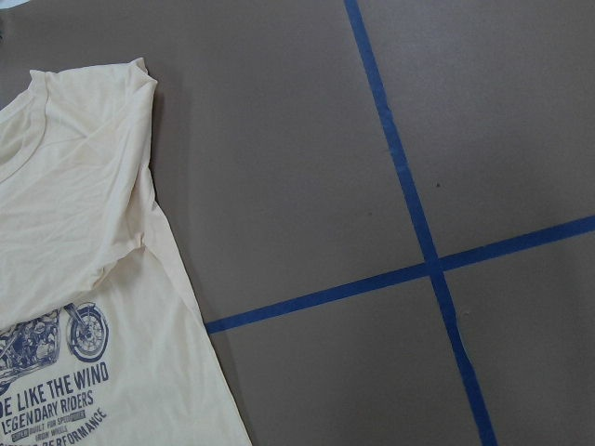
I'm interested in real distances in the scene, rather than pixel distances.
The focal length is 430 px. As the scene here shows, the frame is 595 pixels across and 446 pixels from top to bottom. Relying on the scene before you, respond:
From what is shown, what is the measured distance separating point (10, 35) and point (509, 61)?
1.702ft

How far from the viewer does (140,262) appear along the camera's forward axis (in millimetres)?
394

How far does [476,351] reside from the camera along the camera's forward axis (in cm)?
30.1

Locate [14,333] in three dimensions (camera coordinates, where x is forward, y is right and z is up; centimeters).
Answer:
(42.9, -28.5, -11.2)

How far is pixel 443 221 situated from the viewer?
1.043 ft

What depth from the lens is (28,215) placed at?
0.445 meters

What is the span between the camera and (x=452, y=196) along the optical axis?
318 millimetres

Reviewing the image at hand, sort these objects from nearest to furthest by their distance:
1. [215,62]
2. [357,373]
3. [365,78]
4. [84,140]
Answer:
[357,373] < [365,78] < [215,62] < [84,140]

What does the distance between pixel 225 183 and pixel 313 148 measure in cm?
8.5

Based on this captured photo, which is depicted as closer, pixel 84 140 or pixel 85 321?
pixel 85 321

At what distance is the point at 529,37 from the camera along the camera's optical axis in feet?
1.029

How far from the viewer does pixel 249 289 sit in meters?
0.360

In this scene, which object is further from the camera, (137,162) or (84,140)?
(84,140)

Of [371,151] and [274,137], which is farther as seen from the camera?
[274,137]

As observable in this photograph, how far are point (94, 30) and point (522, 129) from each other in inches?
16.54

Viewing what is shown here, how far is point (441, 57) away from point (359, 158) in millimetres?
99

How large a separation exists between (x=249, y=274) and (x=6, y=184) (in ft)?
0.988

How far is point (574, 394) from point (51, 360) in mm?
436

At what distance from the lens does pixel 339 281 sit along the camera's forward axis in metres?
0.337

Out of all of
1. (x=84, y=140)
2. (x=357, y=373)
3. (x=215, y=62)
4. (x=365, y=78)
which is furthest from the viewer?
(x=84, y=140)

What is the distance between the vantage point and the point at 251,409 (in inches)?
13.69

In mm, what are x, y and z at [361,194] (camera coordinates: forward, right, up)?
(339, 49, 21)

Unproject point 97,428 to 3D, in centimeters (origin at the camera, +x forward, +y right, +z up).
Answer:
(38.5, -18.1, -18.6)
